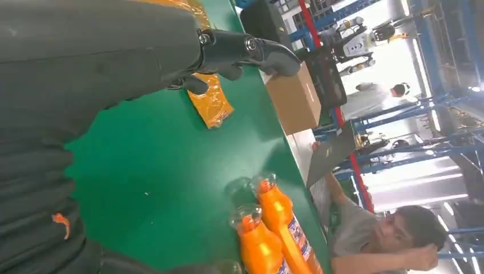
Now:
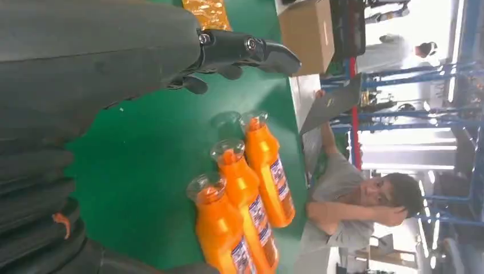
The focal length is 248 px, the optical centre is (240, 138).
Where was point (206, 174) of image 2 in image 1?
[228, 245]
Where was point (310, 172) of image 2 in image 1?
[326, 225]
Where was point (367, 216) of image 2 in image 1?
[398, 263]
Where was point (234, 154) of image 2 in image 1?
[253, 220]
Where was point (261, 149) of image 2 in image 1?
[276, 210]
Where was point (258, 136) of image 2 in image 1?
[271, 197]
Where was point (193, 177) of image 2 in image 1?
[217, 250]
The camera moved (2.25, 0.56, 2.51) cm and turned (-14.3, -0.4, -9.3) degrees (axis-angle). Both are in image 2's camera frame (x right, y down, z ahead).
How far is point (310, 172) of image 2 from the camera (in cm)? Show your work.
In image 1: (326, 225)
Lens distortion: small
With the camera's turn undone = (326, 225) rotated by (14.3, 0.4, 9.3) degrees = (313, 172)
Parallax in x = 313 - 310 = 3 px, too small to triangulate
Estimated depth ≈ 112.9 cm
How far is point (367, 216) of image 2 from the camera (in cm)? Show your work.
In image 1: (398, 263)
Lens distortion: small
With the camera's turn undone = (398, 263) rotated by (14.3, 0.4, 9.3) degrees = (370, 214)
Parallax in x = 370 - 367 = 3 px, too small to triangulate
Estimated depth ≈ 93.2 cm
